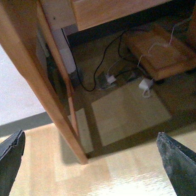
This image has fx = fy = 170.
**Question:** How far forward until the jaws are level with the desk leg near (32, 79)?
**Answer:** 24.9 centimeters.

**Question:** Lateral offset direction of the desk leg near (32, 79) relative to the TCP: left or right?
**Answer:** Left.

